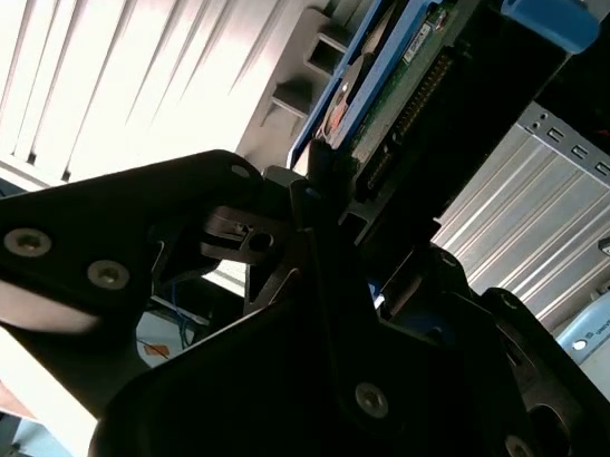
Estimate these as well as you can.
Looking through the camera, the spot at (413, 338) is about 8.9 centimeters away.
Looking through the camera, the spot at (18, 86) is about 45.7 centimeters away.
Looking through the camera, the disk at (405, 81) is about 12.4 centimeters away.
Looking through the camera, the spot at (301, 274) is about 9.3 centimeters away.
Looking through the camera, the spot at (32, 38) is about 43.1 centimeters away.
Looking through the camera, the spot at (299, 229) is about 10.4 centimeters away.
